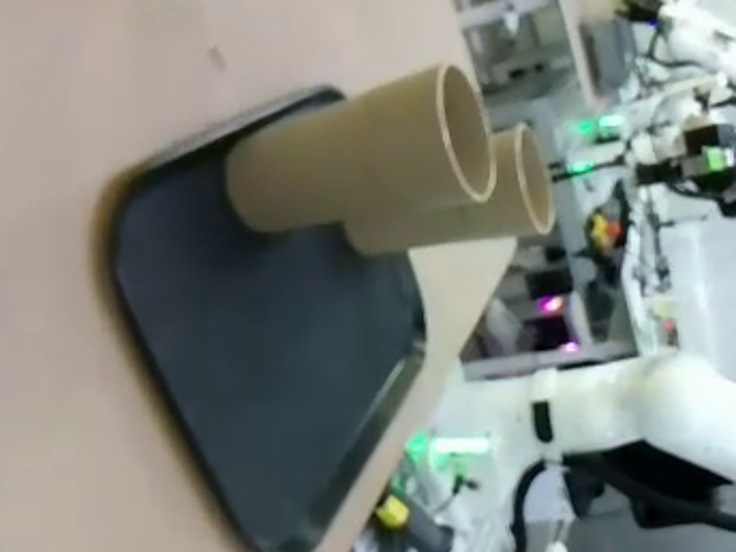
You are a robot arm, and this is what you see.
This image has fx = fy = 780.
Query: ok so pixel [236, 277] and pixel [279, 35], which one is further away from the camera in this shot
Result: pixel [279, 35]
Query: Of pixel [439, 193] and pixel [450, 319], which sits deeper in the scene?
Result: pixel [450, 319]
Query: What is the depth separation between pixel [131, 101] and pixel [347, 529], the farther of the two in centimetres? Just the number.
Result: 12.0
Query: Less than 70 cm from the camera: is that where pixel [296, 217] is? Reply YES or NO.
Result: YES
Query: How far does pixel [296, 217] sit from pixel [450, 319] in centimetres? Just the number.
Result: 34.8
Query: dist pixel [439, 193] to pixel [279, 35] in centimetres? Just the number.
Result: 23.5
